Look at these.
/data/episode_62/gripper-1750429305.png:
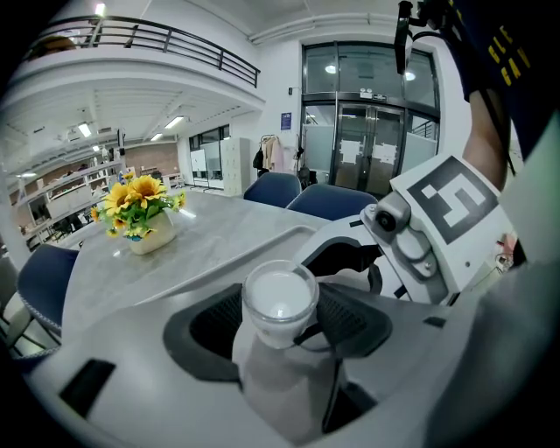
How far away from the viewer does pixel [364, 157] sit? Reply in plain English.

Pixel [364, 157] appears at a camera distance of 2.77 metres.

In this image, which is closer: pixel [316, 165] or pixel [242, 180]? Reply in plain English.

Looking at pixel [316, 165] and pixel [242, 180], the camera sits closer to pixel [316, 165].

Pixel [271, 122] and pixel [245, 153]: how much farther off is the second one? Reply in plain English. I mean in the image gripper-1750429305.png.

The extra depth of pixel [245, 153] over pixel [271, 122] is 0.53 metres.

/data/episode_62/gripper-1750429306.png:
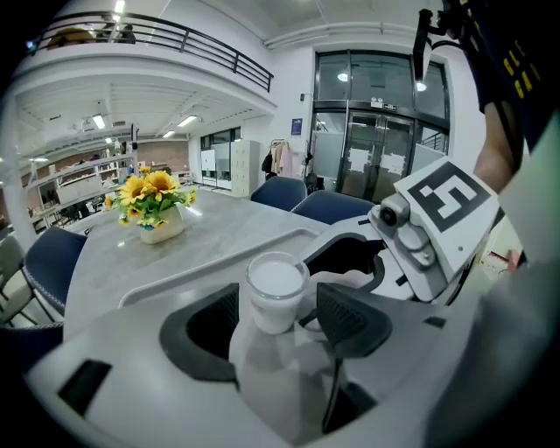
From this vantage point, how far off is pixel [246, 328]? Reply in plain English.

From the viewpoint of this photo, pixel [246, 328] is 0.13 metres away.

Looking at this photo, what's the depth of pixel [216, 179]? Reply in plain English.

The z-distance from the camera to pixel [216, 179] is 5.37 metres.

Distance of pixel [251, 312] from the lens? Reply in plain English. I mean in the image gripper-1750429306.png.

The z-distance from the camera to pixel [251, 312] is 0.15 metres.

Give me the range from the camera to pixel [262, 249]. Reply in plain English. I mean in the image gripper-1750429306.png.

The estimated depth of pixel [262, 249] from the camera is 0.26 metres.

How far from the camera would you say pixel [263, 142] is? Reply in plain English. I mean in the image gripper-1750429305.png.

Measured from the camera, pixel [263, 142] is 3.06 metres away.

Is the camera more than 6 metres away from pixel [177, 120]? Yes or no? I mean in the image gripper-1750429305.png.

No

